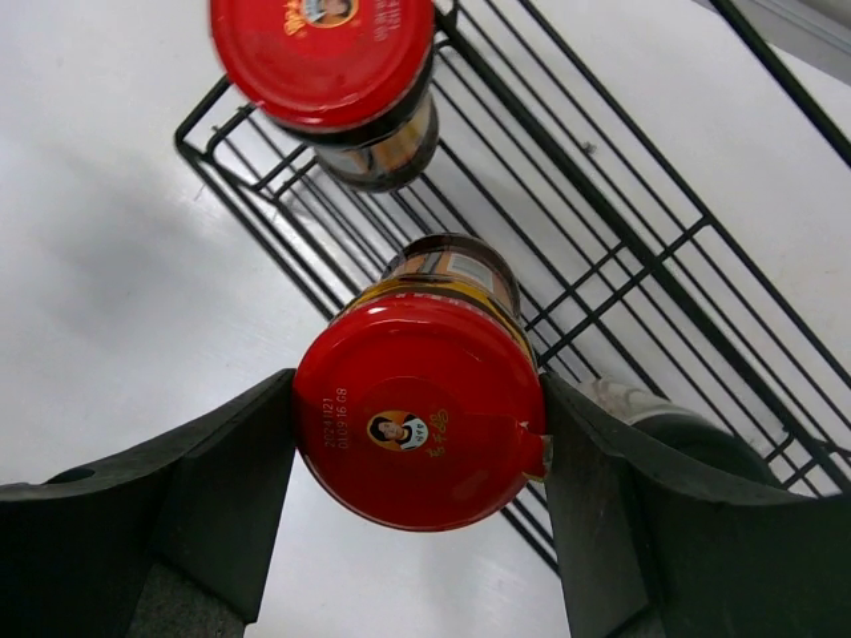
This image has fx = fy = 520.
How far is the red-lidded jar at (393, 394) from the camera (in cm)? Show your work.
True size ≈ 6.1 cm
Edges: (295, 418), (533, 360)
Apparent size = √((533 − 295)² + (418 − 360)²) = 245 px
Depth = focal length × true size / apparent size = 520 × 6.1 / 245 = 12.9 cm
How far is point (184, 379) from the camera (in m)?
0.43
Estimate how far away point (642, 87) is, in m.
0.42
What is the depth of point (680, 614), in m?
0.06
